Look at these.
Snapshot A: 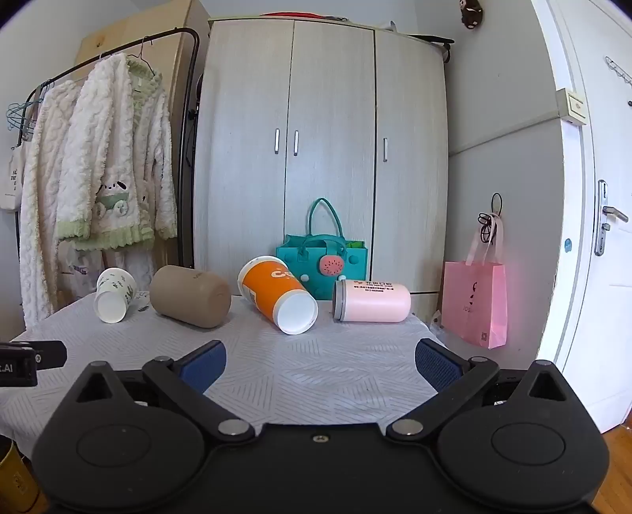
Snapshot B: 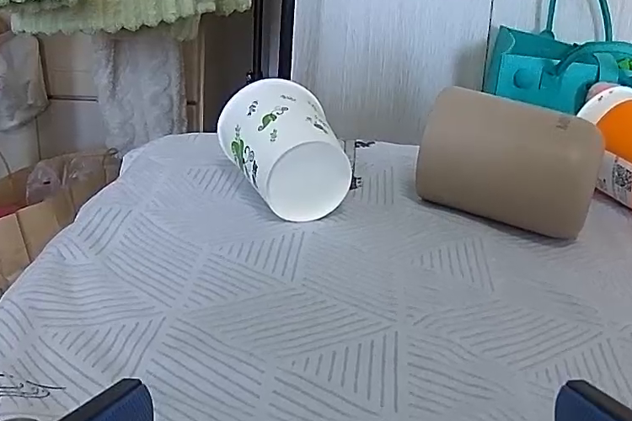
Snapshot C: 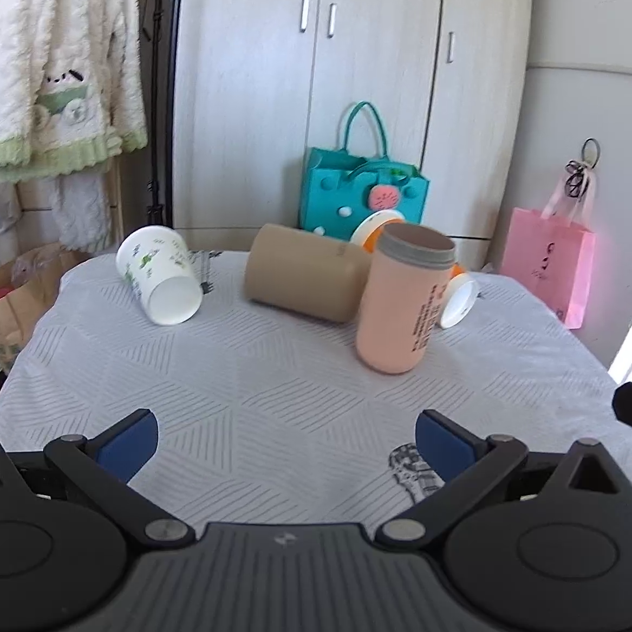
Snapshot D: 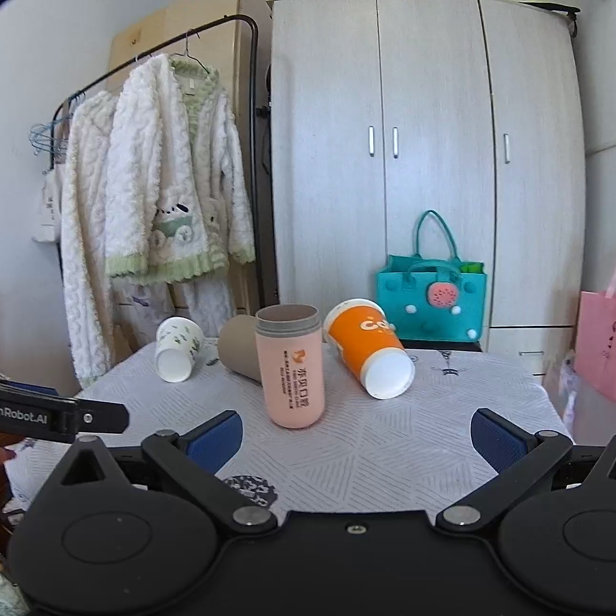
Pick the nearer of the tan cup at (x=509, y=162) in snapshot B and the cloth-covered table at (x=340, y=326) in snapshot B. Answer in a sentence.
In the comparison between the tan cup at (x=509, y=162) in snapshot B and the cloth-covered table at (x=340, y=326) in snapshot B, the closer to the camera is the cloth-covered table.
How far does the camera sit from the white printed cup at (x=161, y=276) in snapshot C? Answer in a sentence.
The range from the camera to the white printed cup at (x=161, y=276) in snapshot C is 13.2 in.
